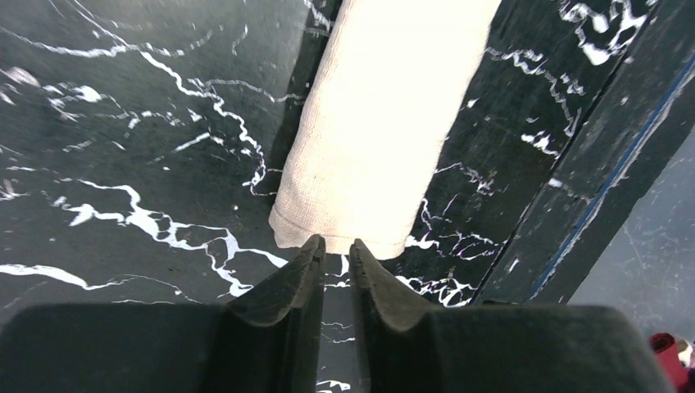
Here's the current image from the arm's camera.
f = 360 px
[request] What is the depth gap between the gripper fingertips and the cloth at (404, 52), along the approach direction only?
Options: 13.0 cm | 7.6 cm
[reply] 7.6 cm
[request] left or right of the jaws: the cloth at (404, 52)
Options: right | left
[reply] right
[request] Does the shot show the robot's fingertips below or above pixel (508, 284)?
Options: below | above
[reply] above
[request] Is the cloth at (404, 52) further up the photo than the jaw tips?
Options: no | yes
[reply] yes
